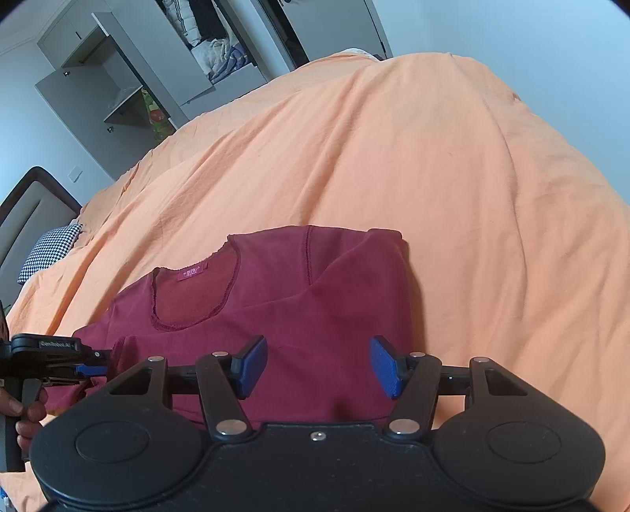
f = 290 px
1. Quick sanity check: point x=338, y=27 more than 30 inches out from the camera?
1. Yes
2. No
1.
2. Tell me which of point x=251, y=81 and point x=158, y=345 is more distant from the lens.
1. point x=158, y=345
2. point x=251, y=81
2.
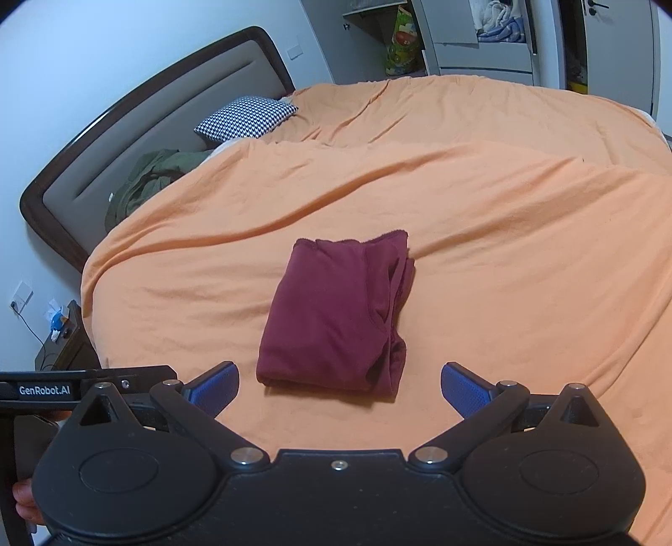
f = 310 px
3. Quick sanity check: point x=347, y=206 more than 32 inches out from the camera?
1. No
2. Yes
1.
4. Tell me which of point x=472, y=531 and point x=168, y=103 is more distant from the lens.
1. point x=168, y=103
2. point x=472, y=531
1.
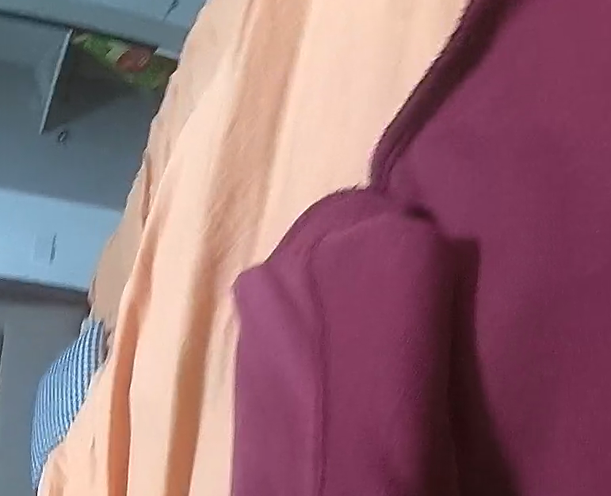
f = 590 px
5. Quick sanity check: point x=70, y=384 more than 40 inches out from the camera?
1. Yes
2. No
1.
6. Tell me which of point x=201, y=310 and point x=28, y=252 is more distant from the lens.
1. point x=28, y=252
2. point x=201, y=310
1.
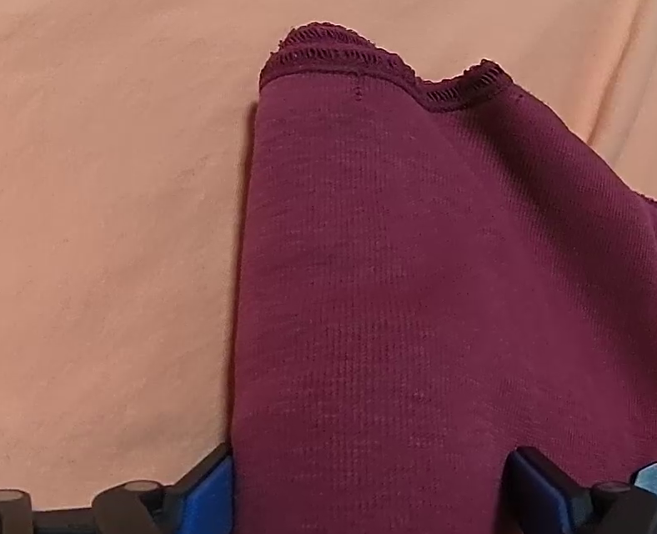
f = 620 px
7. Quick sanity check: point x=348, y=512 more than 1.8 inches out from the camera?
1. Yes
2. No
1.
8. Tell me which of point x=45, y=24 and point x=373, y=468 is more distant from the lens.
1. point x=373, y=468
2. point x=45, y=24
2.
